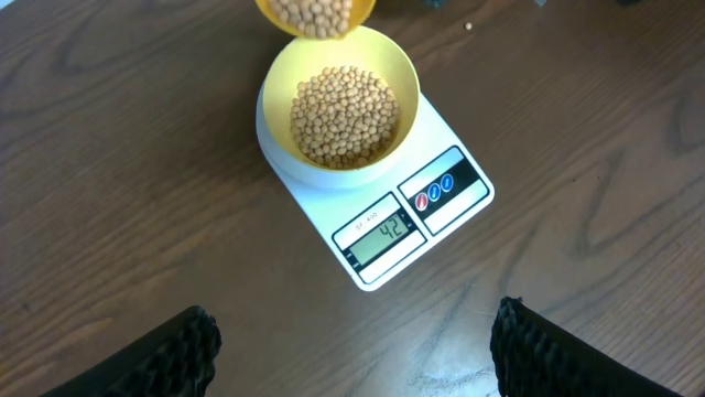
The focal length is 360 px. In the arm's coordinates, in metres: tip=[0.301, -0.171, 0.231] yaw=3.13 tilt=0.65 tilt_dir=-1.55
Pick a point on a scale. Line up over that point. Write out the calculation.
Scale: at (328, 210)
Where the gripper would land: (358, 287)
Error right in the picture ~ -0.027 m
Error up in the picture ~ 0.067 m
Picture right, in the arm's axes = (cos(yaw), sin(yaw)) = (cos(3.13), sin(3.13)) = (-1.000, 0.012)
Picture up, in the arm's axes = (-sin(yaw), cos(yaw)) = (-0.012, -1.000)
Move = error right * picture right + error up * picture up = -0.027 * (-1.000, 0.012) + 0.067 * (-0.012, -1.000) = (0.026, -0.067) m
New position = tip + move = (0.301, -0.171) + (0.026, -0.067) = (0.327, -0.238) m
Length of the move = sqrt(0.026**2 + (-0.067)**2) = 0.072 m
Lined up already (within 0.02 m)? 0.072 >= 0.02, so no
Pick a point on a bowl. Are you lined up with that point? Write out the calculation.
Bowl: at (411, 85)
Where the gripper would land: (358, 287)
Error right in the picture ~ 0.040 m
Error up in the picture ~ 0.154 m
Picture right, in the arm's axes = (cos(yaw), sin(yaw)) = (cos(3.13), sin(3.13)) = (-1.000, 0.012)
Picture up, in the arm's axes = (-sin(yaw), cos(yaw)) = (-0.012, -1.000)
Move = error right * picture right + error up * picture up = 0.040 * (-1.000, 0.012) + 0.154 * (-0.012, -1.000) = (-0.042, -0.154) m
New position = tip + move = (0.301, -0.171) + (-0.042, -0.154) = (0.259, -0.325) m
Length of the move = sqrt((-0.042)**2 + (-0.154)**2) = 0.160 m
Lined up (within 0.02 m)? 0.160 >= 0.02, so no
